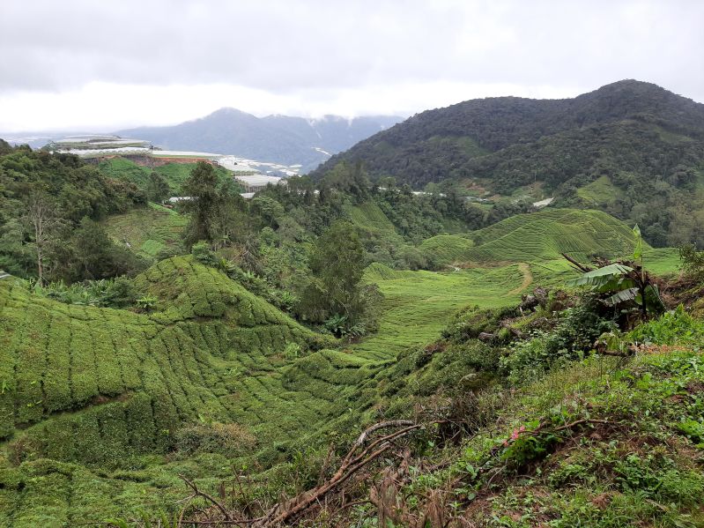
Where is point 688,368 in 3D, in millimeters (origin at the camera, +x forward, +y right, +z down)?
(4223, 3472, 1083)

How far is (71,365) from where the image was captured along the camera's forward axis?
14477 millimetres

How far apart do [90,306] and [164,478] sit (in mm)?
11776

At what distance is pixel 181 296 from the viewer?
21.9m

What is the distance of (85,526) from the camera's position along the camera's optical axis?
23.0 ft

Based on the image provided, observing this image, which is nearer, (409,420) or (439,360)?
(409,420)

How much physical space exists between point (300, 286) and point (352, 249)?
16.3 ft

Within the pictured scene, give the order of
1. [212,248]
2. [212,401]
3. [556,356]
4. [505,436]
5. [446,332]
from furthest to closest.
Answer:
[212,248]
[212,401]
[446,332]
[556,356]
[505,436]

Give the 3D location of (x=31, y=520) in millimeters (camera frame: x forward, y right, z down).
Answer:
(7840, -6136, 4907)

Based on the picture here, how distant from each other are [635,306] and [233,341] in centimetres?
1834

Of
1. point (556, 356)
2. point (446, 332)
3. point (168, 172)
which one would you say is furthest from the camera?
point (168, 172)

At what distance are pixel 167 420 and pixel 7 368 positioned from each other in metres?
5.16

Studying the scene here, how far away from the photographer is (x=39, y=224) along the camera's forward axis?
31351mm

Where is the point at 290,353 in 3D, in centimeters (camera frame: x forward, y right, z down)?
(2145, -323, 467)

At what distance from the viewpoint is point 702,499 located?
108 inches

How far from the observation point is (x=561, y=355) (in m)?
6.62

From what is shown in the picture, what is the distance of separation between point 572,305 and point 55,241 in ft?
116

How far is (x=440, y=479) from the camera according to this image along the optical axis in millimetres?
3700

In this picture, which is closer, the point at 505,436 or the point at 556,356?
the point at 505,436

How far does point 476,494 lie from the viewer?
3.49 metres

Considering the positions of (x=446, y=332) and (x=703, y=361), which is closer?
(x=703, y=361)

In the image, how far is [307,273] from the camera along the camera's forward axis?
36191 millimetres

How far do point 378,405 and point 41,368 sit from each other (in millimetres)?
11352
